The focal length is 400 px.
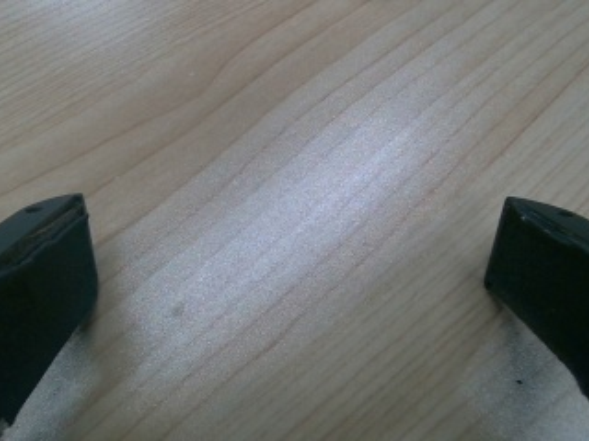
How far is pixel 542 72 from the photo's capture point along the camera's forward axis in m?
0.129

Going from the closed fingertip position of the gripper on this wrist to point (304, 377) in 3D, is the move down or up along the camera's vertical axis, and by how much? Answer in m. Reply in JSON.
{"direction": "down", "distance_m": 0.033}

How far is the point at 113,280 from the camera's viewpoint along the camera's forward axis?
9.2 centimetres

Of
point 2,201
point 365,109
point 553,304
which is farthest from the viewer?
point 365,109

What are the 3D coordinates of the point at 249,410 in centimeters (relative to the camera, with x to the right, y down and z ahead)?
(-1.0, 4.1, 8.5)

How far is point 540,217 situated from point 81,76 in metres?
0.123

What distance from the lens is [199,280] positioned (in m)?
0.094

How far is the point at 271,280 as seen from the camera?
0.315 feet

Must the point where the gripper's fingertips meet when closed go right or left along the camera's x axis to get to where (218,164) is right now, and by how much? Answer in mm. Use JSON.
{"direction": "left", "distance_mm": 22}

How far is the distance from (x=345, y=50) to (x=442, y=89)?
32mm

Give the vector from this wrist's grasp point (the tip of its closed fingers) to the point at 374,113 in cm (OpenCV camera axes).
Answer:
(2.1, -3.3, 0.6)

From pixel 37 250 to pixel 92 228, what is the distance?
0.118 ft

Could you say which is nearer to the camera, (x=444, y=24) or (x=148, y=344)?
(x=148, y=344)

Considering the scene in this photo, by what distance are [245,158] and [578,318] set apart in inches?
3.11

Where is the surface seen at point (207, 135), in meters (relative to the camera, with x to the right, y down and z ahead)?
(-0.025, -0.024, 0.110)

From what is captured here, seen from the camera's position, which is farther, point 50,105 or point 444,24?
point 444,24

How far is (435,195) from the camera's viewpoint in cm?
10.9

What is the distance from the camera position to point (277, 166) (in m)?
0.108

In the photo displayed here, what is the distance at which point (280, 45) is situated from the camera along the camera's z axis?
12.5 centimetres

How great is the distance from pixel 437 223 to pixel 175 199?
0.068 m

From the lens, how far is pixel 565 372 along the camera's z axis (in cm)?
9.4

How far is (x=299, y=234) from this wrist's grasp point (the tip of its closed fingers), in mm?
11

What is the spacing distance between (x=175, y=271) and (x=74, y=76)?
7.0 cm

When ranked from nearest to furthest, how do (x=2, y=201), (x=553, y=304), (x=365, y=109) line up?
1. (x=553, y=304)
2. (x=2, y=201)
3. (x=365, y=109)

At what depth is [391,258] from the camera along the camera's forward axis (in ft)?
0.331

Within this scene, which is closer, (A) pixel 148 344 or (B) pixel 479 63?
(A) pixel 148 344

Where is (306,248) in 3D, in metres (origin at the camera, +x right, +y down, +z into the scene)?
(0.003, 0.007, 0.100)
